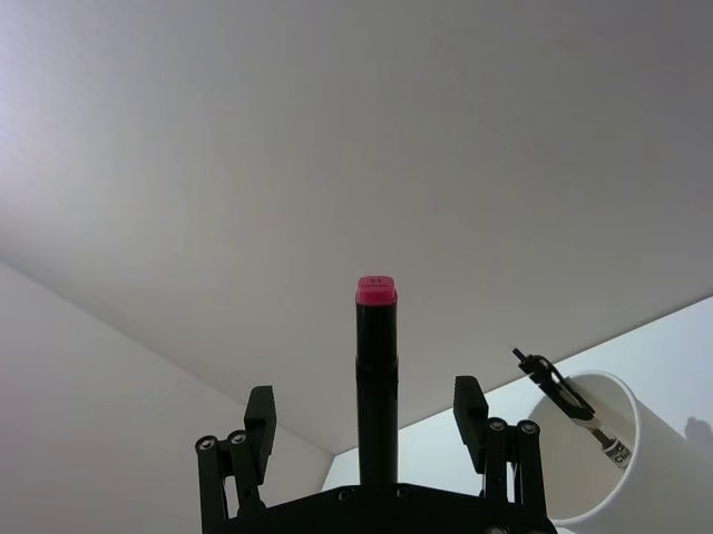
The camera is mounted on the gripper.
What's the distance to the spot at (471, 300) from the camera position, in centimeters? 45.0 centimeters.
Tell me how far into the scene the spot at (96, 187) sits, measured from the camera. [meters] 0.547 meters.
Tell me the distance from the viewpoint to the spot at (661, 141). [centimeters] 28.0 centimeters.
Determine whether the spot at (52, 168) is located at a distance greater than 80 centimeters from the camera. No.
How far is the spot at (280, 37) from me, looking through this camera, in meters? 0.322 meters.
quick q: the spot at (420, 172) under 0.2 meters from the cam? No.
